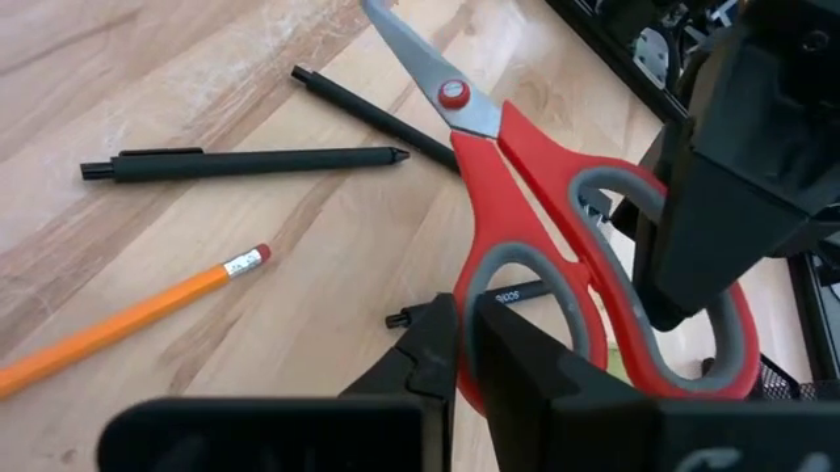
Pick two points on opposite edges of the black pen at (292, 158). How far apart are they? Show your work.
True size ≈ 14.5 cm
Edge pixels: (80, 168), (408, 153)
Apparent size = √((408 − 80)² + (168 − 153)²) = 328 px
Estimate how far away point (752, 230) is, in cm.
9.9
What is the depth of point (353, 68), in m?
0.251
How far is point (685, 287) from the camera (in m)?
0.099
